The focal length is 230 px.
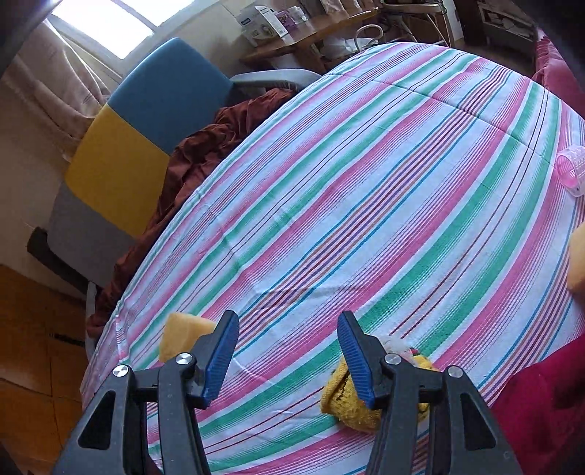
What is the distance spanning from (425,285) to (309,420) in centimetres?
13.6

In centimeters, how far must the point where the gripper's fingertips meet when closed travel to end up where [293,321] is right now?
6.2

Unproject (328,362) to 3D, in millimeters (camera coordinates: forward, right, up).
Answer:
(157, 31, -83)

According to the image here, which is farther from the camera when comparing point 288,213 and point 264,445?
point 288,213

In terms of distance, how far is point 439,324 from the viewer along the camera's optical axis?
0.409ft

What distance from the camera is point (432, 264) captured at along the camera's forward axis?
5.63 inches

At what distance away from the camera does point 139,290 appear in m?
0.359

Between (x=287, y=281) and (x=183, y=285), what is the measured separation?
167 millimetres

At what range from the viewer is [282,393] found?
16.3cm

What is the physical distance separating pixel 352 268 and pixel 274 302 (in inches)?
3.04

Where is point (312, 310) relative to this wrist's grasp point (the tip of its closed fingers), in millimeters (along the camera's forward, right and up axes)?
(53, 19, -10)

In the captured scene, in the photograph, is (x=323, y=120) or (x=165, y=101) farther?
(x=165, y=101)

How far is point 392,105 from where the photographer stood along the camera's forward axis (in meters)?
0.220

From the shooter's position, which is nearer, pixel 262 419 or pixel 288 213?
pixel 262 419

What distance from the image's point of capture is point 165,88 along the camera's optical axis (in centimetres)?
55.9

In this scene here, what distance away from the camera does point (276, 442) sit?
14.4cm

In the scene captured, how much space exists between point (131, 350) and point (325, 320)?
0.363m

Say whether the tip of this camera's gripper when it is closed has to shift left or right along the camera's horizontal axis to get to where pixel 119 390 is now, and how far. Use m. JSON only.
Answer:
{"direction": "left", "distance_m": 0.059}

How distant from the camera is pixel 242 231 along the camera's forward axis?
0.264 metres

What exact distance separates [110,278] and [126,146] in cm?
64.1

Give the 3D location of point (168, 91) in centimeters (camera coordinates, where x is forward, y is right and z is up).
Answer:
(57.2, -43.7, 59.8)

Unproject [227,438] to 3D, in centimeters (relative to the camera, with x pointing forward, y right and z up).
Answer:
(16.6, -6.1, -18.6)

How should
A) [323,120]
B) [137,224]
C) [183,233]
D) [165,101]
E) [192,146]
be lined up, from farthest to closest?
[137,224] → [165,101] → [192,146] → [183,233] → [323,120]

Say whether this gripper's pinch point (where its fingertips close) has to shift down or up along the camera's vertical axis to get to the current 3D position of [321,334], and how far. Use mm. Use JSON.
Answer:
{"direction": "down", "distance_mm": 27}

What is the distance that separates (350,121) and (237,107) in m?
0.388

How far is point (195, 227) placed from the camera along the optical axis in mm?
325

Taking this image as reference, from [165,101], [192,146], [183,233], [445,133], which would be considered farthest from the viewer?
[165,101]
